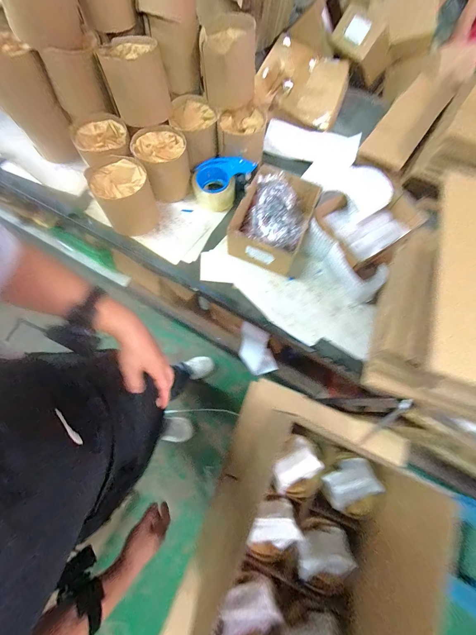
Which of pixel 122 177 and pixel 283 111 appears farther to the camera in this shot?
pixel 283 111

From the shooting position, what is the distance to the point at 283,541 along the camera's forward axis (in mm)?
477

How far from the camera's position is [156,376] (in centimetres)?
40.2

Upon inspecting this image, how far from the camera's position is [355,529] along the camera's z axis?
19.13 inches

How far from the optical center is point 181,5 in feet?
1.765

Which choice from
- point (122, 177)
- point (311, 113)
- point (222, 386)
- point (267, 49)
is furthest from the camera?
point (222, 386)

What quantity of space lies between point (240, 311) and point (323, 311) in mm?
184

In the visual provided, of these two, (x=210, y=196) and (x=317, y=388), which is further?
(x=317, y=388)

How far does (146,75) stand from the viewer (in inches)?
20.55

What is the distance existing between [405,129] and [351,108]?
245 millimetres

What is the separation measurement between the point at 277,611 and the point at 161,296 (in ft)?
2.844

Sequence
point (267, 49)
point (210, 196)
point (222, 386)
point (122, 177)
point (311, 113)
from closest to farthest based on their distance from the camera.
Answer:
point (122, 177)
point (210, 196)
point (311, 113)
point (267, 49)
point (222, 386)

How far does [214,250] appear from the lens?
1.928 feet

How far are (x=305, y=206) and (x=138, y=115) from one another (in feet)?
1.469

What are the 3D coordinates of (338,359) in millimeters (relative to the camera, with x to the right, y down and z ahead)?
(210, 88, 515)

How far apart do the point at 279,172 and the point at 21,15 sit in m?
0.719

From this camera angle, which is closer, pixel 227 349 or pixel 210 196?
pixel 210 196

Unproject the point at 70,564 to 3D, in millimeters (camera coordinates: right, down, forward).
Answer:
(-260, 384, 385)

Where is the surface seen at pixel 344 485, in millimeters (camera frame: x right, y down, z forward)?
(217, 342, 502)

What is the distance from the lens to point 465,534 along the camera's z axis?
82.3cm

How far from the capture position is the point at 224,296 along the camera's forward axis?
0.555m

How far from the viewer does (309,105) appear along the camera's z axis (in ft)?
2.311

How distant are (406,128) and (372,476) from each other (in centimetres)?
84.5
